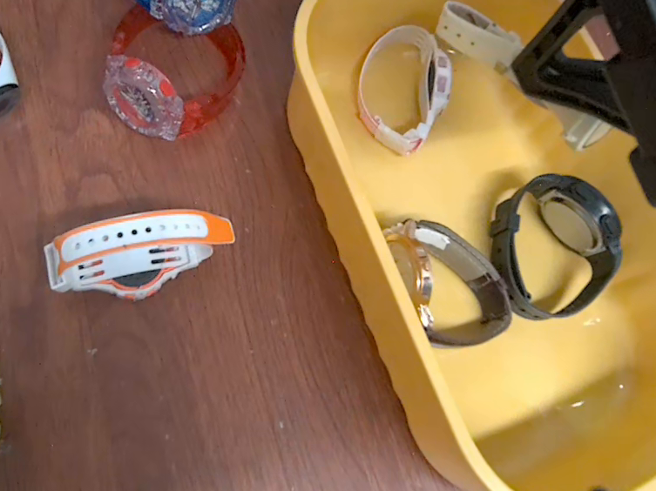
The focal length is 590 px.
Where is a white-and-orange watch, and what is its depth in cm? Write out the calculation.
Pixel: (125, 257)
Opposite edges: (48, 274), (234, 237)
Size in the image = sqrt((234 - 48)**2 + (274 - 237)**2) = 190 px
True size ~ 7.4 cm
Depth = focal length * true size / size in the image = 590 * 7.4 / 190 = 23.0 cm
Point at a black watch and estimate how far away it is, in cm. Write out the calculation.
Pixel: (578, 213)
Opposite edges: (491, 246), (620, 246)
Size in the image = 620 - 491 = 129 px
True size ~ 6.4 cm
Depth = focal length * true size / size in the image = 590 * 6.4 / 129 = 29.3 cm
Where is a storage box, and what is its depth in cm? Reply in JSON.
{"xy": [600, 399], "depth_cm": 29.2}
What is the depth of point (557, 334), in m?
0.303
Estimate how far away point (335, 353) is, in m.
0.272
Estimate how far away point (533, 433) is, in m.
0.277
